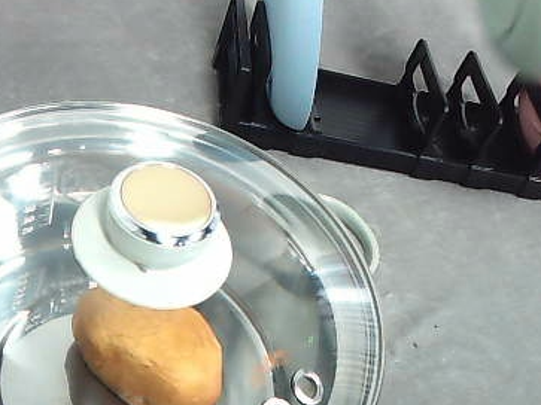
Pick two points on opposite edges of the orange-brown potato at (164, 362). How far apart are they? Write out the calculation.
Actual size ≈ 8.1 cm
Edge pixels: (76, 344), (222, 375)
Size in pixels = sqrt((222 - 76)^2 + (375 - 344)^2) = 149 px
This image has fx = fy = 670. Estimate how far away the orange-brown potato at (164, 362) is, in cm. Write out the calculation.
Distance = focal length * actual size / size in pixels = 670 * 8.1 / 149 = 36.4 cm
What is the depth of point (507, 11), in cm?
50.0
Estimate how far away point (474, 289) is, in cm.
59.0
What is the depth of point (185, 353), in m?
0.349
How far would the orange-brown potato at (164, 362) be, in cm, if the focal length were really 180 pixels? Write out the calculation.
Distance = focal length * actual size / size in pixels = 180 * 8.1 / 149 = 9.8 cm
